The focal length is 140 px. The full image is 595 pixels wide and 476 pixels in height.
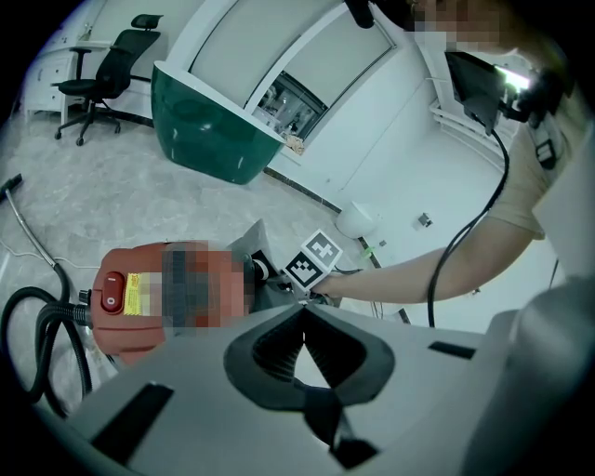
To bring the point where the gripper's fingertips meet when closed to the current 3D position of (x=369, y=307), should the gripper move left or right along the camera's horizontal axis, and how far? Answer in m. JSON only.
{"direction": "right", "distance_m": 0.684}

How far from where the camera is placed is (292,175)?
1864 millimetres

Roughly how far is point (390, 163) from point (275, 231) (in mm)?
2306

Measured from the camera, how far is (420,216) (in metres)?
1.69

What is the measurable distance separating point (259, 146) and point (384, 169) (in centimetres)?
215.6

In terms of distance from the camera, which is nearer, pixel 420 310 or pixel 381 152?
pixel 420 310

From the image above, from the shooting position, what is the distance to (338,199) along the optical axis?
240.6 centimetres

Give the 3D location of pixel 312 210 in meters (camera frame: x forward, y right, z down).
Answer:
(1.896, 0.167, -0.362)

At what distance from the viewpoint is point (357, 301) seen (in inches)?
46.88

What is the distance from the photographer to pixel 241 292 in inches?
7.70

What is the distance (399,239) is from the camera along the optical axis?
1.88 meters

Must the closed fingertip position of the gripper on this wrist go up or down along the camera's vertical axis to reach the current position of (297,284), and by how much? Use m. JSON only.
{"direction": "down", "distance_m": 0.033}

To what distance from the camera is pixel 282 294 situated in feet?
1.14

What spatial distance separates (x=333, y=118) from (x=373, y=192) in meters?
1.45

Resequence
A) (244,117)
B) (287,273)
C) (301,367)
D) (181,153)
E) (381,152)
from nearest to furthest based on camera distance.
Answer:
1. (287,273)
2. (301,367)
3. (181,153)
4. (244,117)
5. (381,152)

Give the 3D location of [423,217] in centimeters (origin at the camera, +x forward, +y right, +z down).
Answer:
(161.5, 174.1, -28.4)

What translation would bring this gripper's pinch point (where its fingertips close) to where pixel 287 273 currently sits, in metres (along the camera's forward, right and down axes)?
(0.140, -0.031, 0.014)

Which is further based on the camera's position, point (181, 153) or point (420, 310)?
point (420, 310)

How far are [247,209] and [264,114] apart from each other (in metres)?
1.29

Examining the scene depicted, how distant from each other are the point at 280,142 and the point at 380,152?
1.76m

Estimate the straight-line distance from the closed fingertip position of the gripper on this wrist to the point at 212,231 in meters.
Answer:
0.81

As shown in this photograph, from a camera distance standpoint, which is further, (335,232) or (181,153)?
(335,232)

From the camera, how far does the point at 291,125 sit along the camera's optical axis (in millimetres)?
1544

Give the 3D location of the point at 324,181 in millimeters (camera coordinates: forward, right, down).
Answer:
(2075, 375, -856)

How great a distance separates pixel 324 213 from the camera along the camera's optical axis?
2.16m

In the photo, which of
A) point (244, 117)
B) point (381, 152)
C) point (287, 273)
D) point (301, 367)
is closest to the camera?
point (287, 273)

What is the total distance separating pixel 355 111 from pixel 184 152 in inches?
74.36
